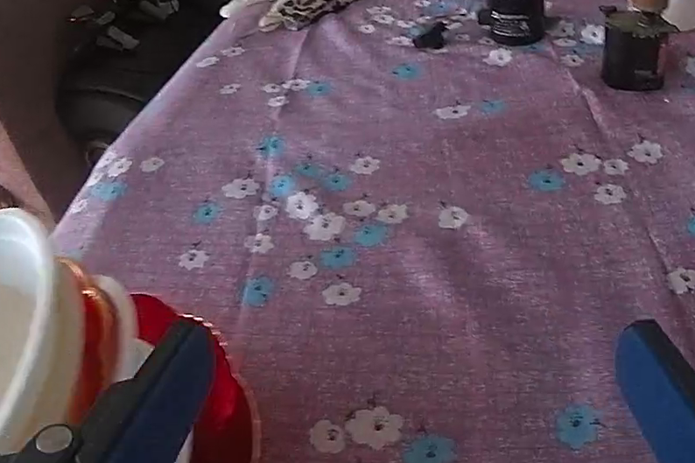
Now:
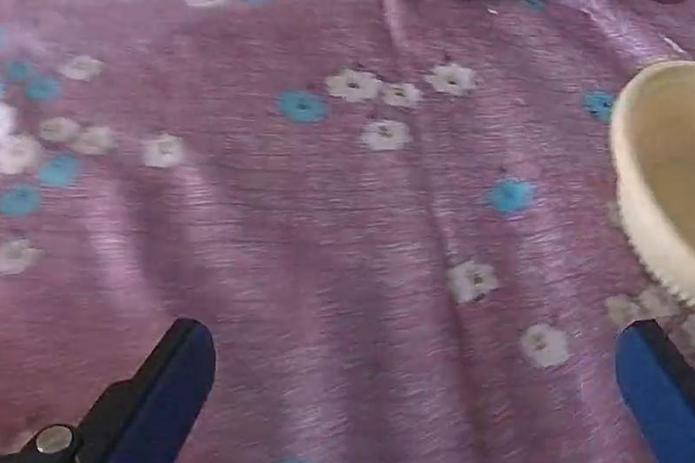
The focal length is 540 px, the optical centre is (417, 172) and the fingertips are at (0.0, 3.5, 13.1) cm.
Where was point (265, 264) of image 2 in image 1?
[541, 282]
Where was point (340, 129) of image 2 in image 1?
[577, 193]
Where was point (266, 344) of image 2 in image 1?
[550, 331]
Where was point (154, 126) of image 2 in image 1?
[439, 201]
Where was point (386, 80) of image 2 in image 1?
[602, 158]
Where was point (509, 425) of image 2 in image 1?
out of view
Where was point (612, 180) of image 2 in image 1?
out of view
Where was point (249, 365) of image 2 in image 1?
[540, 345]
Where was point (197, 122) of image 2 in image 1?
[472, 197]
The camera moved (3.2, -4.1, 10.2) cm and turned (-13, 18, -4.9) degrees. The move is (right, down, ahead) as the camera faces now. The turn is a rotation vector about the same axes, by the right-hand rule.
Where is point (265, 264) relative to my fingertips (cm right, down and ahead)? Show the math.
Same point in image 1: (541, 282)
Lens distortion: small
Without the rotation = (541, 282) rotated by (13, -18, 4.9) degrees = (364, 159)
Parallax in y = 159 - 264 = -105 px
Pixels from centre = 159 - 172 = -13 px
Depth = (focal length × move down - pixels from centre × move ahead) / parallax = (540 × (-4.1) - (-13) × 10.2) / (-105) = (-2214 - (-132.6)) / (-105) = -2081.4 / (-105) = 19.8 cm
Right of the camera ≈ -5.8 cm
Down from the camera ≈ 3.5 cm
From the fingertips = (right, down, depth) - fingertips = (-5.8, 3.5, 19.8) - (0.0, 3.5, 13.1) = (-5.8, 0.0, 6.7) cm
Between the fingers? no
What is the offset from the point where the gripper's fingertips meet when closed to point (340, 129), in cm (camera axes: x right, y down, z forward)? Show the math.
Same point in image 1: (577, 193)
Lens distortion: too large to triangulate
Depth by eye ≈ 25.0 cm
Right of the camera = (x - centre x) × depth / focal length = (340 - 417) × 25.0 / 540 = -3.6 cm
Down from the camera = (y - centre y) × depth / focal length = (129 - 172) × 25.0 / 540 = -2.0 cm
From the fingertips = (right, down, depth) - fingertips = (-3.6, -2.0, 25.0) - (0.0, 3.5, 13.1) = (-3.6, -5.5, 11.9) cm
Between the fingers? no
